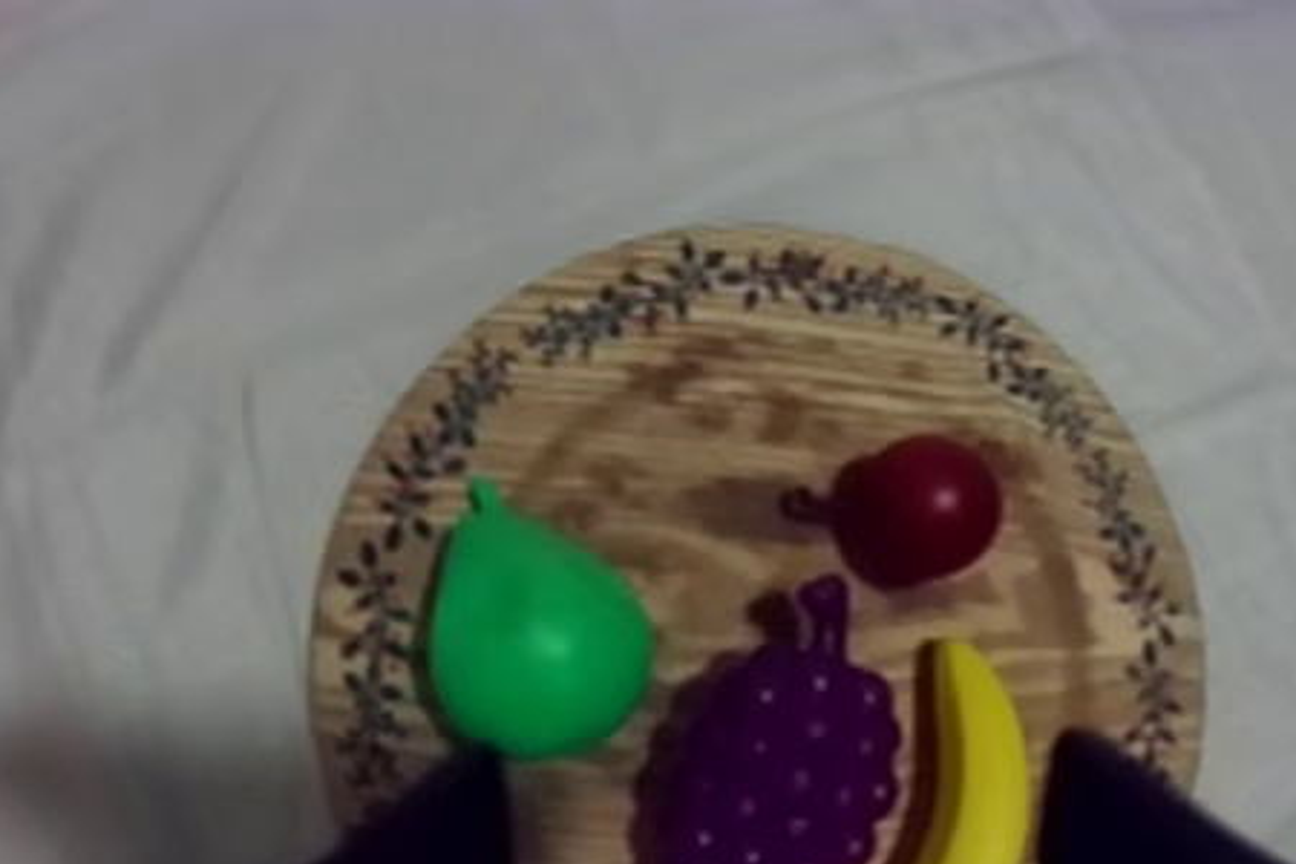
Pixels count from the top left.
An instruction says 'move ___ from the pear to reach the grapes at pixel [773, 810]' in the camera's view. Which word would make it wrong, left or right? left
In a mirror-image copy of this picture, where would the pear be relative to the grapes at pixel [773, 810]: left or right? right
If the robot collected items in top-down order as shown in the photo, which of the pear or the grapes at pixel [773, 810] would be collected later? the grapes
